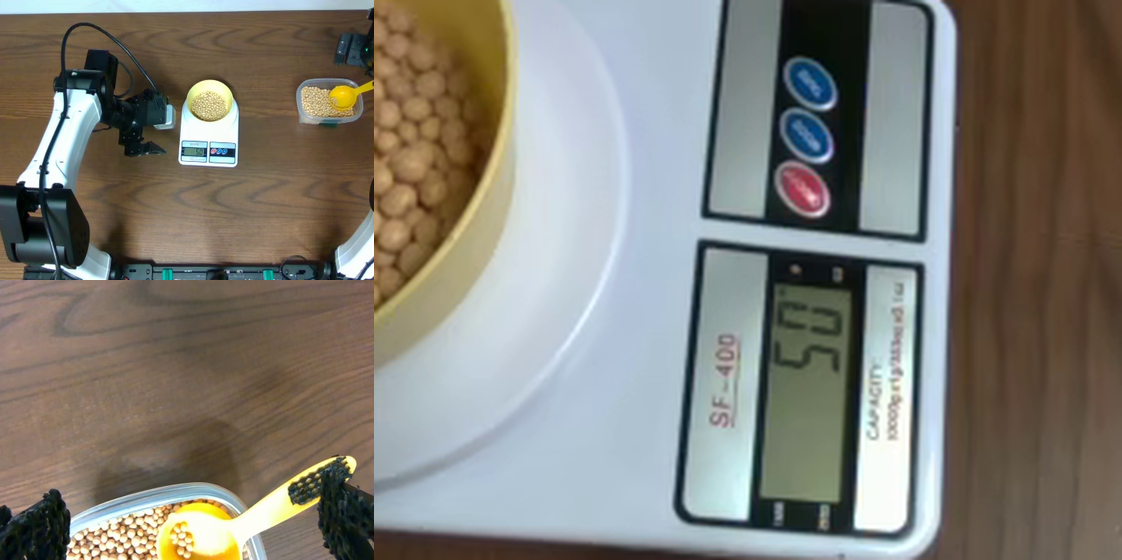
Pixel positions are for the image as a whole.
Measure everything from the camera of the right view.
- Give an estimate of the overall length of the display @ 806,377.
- 5.2cm
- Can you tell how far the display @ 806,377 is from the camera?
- 23.9cm
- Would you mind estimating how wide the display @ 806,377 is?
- 2.1cm
